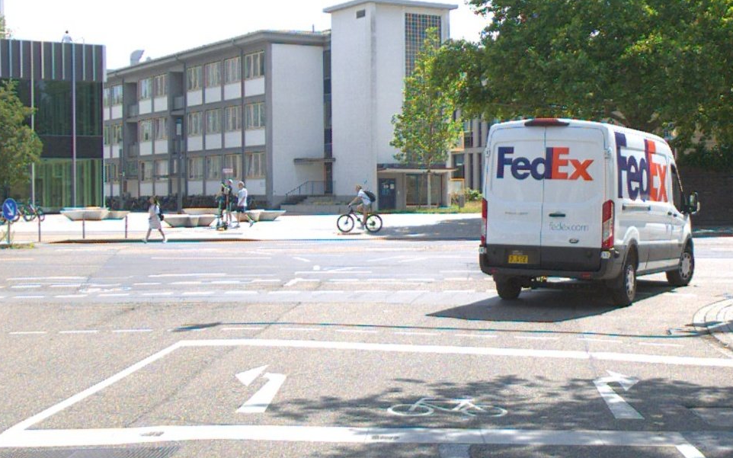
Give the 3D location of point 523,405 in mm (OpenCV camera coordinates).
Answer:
(1174, 1259, 9177)

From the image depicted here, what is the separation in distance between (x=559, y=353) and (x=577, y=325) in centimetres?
279

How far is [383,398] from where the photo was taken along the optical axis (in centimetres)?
940

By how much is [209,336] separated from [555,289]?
7318 millimetres

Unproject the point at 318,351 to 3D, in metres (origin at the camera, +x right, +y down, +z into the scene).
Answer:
(-0.47, 1.16, 12.30)

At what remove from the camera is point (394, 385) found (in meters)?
10.1

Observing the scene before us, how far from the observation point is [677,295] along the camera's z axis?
19099 mm

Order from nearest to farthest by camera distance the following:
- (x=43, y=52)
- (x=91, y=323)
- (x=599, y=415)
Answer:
(x=599, y=415)
(x=91, y=323)
(x=43, y=52)

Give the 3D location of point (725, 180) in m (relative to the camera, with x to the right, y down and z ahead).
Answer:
(14.33, -1.81, 48.19)

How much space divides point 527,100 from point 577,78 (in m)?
8.77

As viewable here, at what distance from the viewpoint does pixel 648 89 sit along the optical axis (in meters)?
43.0

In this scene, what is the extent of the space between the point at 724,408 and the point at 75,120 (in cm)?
7132

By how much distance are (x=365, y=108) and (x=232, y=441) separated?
71.2 metres

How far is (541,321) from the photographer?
15.5 metres

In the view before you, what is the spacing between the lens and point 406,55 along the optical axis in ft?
261

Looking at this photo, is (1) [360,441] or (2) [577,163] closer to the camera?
(1) [360,441]

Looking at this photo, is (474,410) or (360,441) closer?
(360,441)

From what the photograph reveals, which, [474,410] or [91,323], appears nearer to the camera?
[474,410]

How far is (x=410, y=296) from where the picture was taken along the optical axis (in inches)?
735

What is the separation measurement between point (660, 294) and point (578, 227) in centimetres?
308

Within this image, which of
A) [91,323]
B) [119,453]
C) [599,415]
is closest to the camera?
[119,453]

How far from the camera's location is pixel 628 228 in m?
17.2

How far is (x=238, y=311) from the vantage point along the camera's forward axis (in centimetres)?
1713
